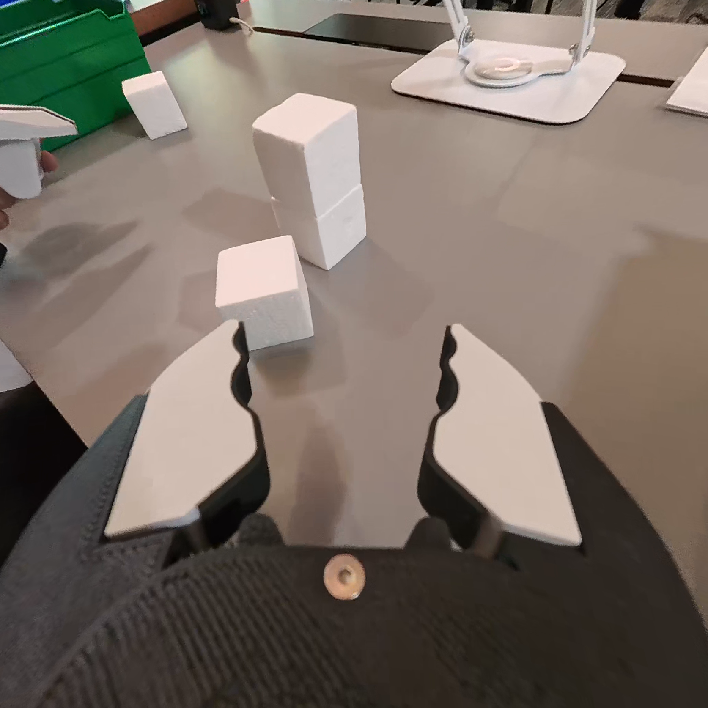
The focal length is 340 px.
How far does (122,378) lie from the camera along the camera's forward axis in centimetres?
23.2

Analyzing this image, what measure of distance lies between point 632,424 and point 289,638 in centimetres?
20.8

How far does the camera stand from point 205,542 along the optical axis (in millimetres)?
66

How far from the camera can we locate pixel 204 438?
0.08 meters

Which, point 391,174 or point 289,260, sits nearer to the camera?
point 289,260

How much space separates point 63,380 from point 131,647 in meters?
0.26

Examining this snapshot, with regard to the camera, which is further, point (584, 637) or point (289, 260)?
point (289, 260)

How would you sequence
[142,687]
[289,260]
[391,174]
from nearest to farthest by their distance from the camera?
[142,687] < [289,260] < [391,174]

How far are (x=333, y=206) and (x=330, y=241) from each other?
26 millimetres

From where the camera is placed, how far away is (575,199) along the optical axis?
27.7 cm

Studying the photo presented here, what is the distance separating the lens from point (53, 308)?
0.896 feet

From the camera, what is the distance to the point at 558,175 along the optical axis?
0.29m

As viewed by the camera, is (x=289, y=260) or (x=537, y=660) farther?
(x=289, y=260)

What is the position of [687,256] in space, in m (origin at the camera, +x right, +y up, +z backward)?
(0.228, 0.068, -0.237)

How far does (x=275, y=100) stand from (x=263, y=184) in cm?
18.8

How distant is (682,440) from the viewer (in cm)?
17.9

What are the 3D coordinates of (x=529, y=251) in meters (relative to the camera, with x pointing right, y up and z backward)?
(0.130, 0.079, -0.254)

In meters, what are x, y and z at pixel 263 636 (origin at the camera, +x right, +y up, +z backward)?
(-0.012, -0.036, -0.046)

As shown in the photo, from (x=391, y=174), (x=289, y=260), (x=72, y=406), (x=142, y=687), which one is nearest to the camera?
(x=142, y=687)

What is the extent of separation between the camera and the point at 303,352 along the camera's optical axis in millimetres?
228

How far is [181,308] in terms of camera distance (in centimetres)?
25.9

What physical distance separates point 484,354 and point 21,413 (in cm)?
45.1

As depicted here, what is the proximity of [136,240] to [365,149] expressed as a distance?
0.24 metres
